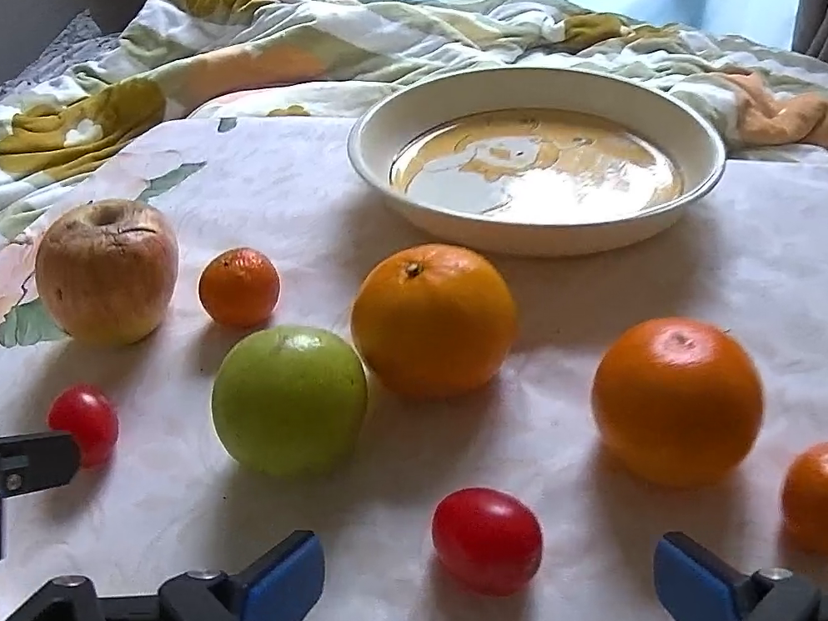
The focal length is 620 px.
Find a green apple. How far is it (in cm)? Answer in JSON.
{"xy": [288, 390], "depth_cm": 18.1}
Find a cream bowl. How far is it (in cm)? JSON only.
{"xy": [423, 108], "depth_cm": 35.3}
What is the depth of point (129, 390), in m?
0.236
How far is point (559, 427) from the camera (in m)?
0.218
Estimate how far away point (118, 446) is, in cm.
21.7
